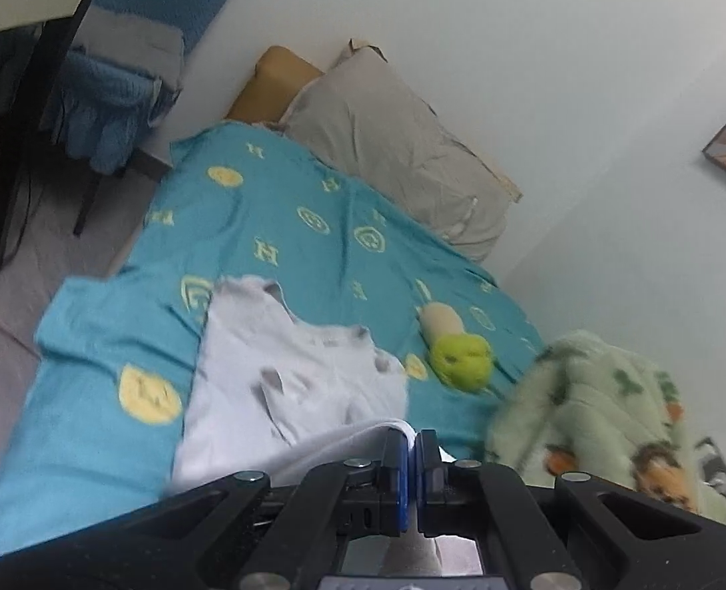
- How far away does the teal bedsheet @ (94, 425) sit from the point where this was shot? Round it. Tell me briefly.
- Estimated at 40 cm.
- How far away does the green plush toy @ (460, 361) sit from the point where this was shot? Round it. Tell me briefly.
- Estimated at 85 cm.
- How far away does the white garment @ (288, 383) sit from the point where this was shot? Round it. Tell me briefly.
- Estimated at 54 cm.
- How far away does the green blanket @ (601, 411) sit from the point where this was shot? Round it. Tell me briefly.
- Estimated at 59 cm.
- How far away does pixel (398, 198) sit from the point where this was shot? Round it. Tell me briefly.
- Estimated at 129 cm.
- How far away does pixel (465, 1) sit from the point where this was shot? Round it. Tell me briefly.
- Estimated at 123 cm.
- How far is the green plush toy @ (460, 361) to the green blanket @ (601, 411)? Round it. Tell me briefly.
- Around 30 cm, point to point.
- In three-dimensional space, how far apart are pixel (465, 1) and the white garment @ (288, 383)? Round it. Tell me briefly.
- Close to 123 cm.
